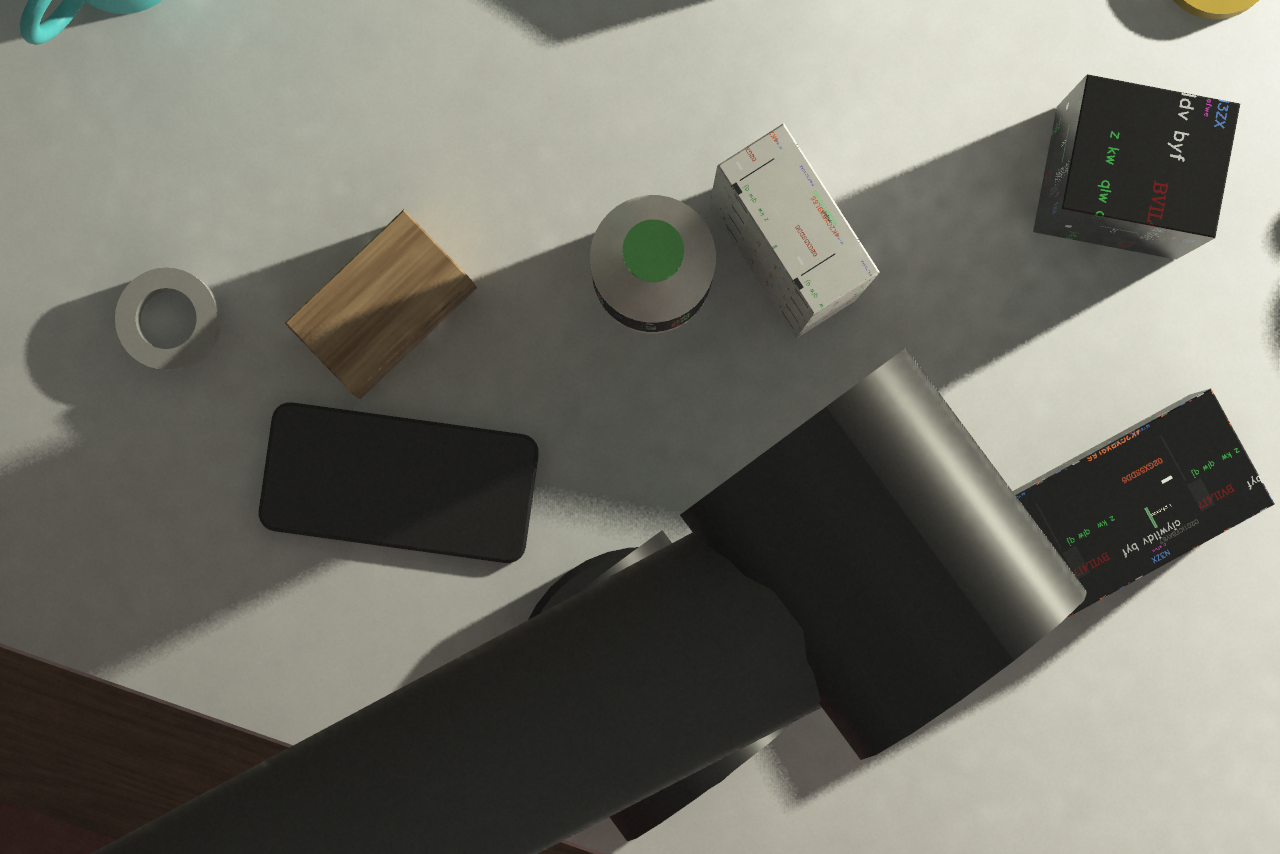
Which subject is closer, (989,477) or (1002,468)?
(989,477)

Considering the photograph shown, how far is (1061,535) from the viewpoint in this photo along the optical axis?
1.835 m

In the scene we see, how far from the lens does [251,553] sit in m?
1.908

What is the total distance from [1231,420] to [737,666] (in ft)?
2.228

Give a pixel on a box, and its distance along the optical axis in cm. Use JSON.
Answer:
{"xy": [1136, 167], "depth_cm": 178.4}

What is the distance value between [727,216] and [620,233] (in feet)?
0.267

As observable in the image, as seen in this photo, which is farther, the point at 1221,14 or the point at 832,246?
the point at 1221,14

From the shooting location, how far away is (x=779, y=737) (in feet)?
6.250

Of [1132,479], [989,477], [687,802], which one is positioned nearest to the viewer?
[989,477]

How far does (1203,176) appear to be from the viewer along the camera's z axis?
1.783 metres

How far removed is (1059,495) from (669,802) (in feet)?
0.912

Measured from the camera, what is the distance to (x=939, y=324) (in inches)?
75.30

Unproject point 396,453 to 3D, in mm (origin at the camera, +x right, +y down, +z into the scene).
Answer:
(-128, 14, 1902)

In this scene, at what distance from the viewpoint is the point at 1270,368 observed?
191.2 centimetres

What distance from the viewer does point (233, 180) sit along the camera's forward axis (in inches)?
75.40

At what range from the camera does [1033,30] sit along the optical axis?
191.8cm

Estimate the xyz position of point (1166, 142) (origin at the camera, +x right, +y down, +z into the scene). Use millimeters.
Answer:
(260, -140, 1784)

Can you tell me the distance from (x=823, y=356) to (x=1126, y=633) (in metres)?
0.216
